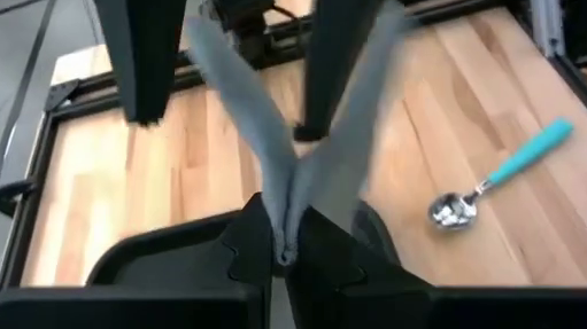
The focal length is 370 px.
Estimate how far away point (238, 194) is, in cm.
47.4
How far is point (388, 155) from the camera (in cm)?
44.6
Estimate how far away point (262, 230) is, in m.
0.080
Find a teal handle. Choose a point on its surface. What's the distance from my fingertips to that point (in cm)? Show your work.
Where the fingertips would meet: at (276, 209), depth ≈ 11.0 cm
Teal handle: at (556, 131), depth ≈ 39.4 cm
Forward = object depth - fingertip depth = 39.4 - 11.0 = 28.4 cm
Right of the fingertips ≈ 32.7 cm
Down from the fingertips ≈ -3.3 cm
Total distance = √(forward² + right² + down²) = √(28.4² + 32.7² + (-3.3)²) = 43.4 cm
